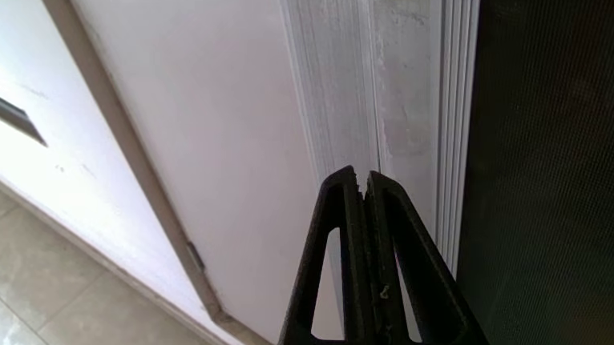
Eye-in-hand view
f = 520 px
range to pixel (78, 36) ... 797 mm
camera range to pixel (125, 265) ... 1585 mm
more distant: pixel (204, 17) or pixel (159, 186) ... pixel (159, 186)
pixel (267, 282) observed depth ... 987 mm
est. distance pixel (274, 286) to pixel (78, 36) ... 534 mm
